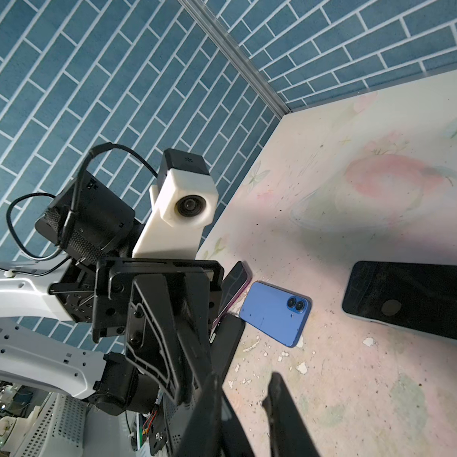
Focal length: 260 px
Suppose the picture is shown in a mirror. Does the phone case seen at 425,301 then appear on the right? no
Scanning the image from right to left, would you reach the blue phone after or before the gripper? before
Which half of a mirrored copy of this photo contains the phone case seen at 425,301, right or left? left
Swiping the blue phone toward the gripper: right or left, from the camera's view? left
